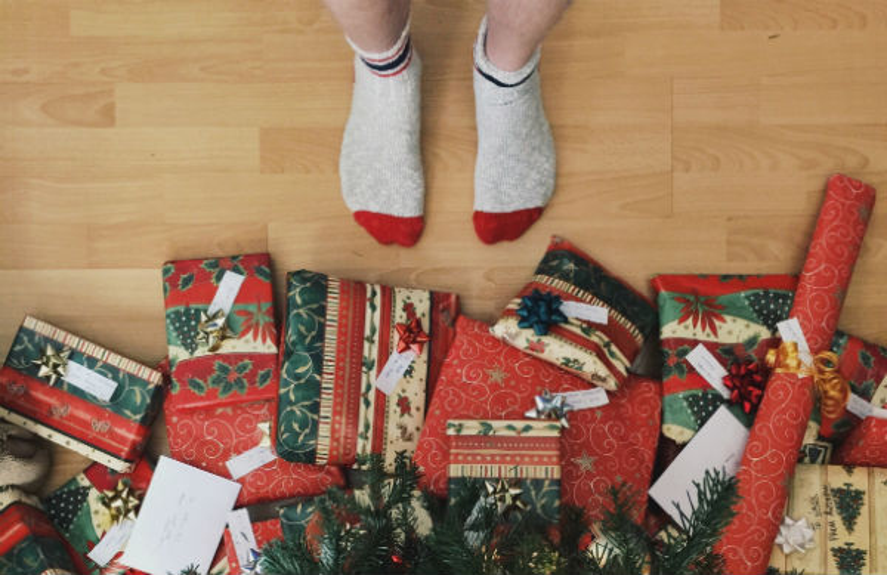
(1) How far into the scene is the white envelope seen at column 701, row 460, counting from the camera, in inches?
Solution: Looks like 45.9 inches.
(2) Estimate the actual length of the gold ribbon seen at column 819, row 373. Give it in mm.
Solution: About 112 millimetres, I think.
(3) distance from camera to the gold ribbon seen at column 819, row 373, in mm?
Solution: Roughly 1164 millimetres.
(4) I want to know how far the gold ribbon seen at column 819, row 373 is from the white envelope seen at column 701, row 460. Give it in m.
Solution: My estimate is 0.181 metres.
